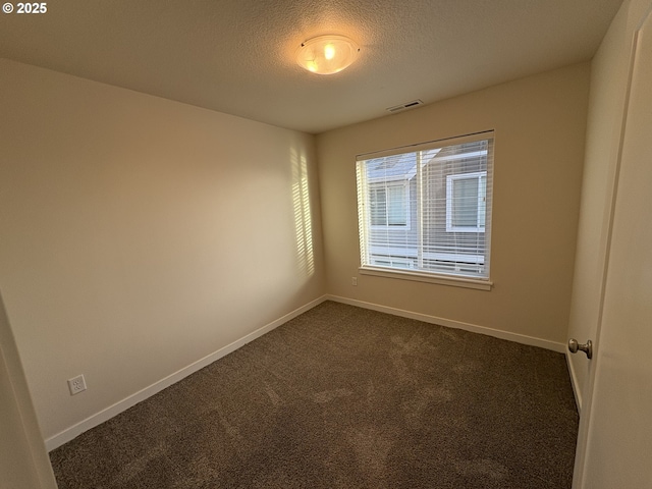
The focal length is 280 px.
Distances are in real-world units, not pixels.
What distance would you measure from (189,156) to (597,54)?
307 centimetres

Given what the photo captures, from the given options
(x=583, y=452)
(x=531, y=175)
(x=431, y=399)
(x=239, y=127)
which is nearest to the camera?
(x=583, y=452)

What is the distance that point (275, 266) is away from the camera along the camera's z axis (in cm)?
322

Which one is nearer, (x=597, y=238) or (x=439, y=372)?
(x=597, y=238)

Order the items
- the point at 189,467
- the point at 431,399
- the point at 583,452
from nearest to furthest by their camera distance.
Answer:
the point at 583,452, the point at 189,467, the point at 431,399

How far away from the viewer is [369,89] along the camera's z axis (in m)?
2.25

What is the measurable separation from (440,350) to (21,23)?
11.2 feet

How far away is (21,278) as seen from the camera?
1.61 metres

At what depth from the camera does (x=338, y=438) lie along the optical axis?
5.53ft

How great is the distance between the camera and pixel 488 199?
2572 mm

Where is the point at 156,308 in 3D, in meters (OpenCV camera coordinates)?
(-1.37, 0.51, 2.22)

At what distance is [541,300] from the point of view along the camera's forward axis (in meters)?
2.42

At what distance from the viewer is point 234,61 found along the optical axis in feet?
5.68

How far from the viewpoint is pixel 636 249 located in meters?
0.59

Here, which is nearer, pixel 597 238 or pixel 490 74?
pixel 597 238

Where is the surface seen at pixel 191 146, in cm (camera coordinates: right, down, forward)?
(-116, -85, 238)

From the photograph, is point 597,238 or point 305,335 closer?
point 597,238

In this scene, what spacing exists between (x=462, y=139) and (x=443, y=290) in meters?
1.54

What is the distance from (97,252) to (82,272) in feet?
0.51

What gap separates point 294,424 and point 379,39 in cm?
243

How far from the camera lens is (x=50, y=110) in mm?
1681

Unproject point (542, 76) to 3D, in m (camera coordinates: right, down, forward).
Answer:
(1.70, -1.32, 2.17)

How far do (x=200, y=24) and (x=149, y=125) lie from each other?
3.45 ft
